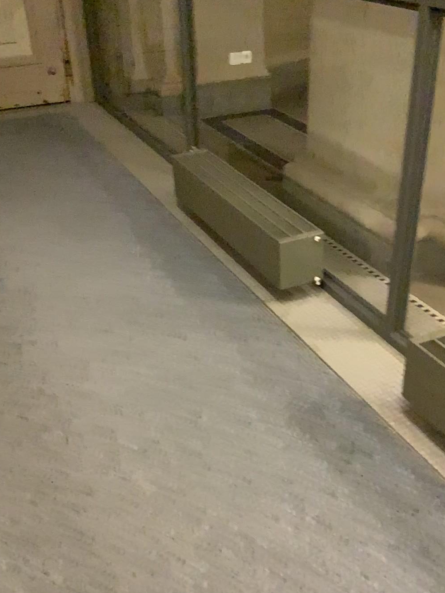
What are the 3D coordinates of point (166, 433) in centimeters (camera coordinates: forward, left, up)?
(215, 17, -42)

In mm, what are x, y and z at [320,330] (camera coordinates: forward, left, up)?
(2643, -369, -127)

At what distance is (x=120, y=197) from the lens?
3952mm

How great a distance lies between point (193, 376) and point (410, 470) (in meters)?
0.80

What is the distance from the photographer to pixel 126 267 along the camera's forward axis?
10.4 feet

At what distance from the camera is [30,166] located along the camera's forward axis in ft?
14.5

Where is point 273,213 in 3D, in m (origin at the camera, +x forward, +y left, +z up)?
(2.94, -0.21, 0.34)

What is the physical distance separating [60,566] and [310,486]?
688 millimetres

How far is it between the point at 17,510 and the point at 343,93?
7.28ft

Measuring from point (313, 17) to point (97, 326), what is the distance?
5.59 ft

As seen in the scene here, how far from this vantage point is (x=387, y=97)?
2.88 meters

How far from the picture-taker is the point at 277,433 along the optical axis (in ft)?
6.99

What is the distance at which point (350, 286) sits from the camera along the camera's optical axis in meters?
2.97

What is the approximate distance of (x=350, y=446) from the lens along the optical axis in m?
2.06

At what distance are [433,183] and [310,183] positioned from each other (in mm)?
713

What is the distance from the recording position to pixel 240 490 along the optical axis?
192 centimetres

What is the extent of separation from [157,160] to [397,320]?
2229 millimetres

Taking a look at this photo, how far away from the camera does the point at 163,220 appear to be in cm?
366
